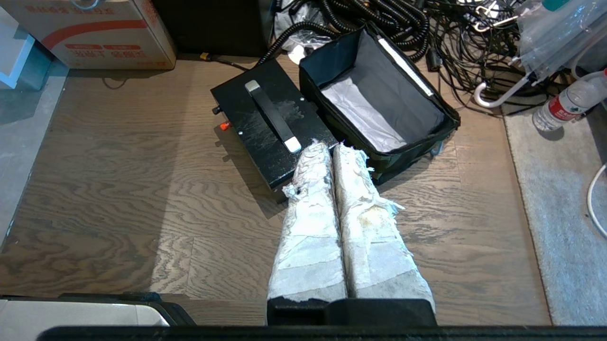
When the case seen at (265, 128) and the bag seen at (379, 89) are compared by distance to the camera, the closer is the case.
Pixel (211, 301) appears at a camera distance of 64.8cm.
The photo places pixel (84, 76) at a depth of 86.1cm.
The range from the camera to pixel (160, 117) is 80.8cm.
From where the picture was taken, pixel (21, 201) is about 73.1cm away.
Along the camera's viewing axis, pixel (536, 304) is 65.1cm out.
From the viewpoint of this photo, pixel (201, 14) is 73.7cm away.
The segment joining the case seen at (265, 128) and the bag seen at (379, 89) has a length of 34.3cm.
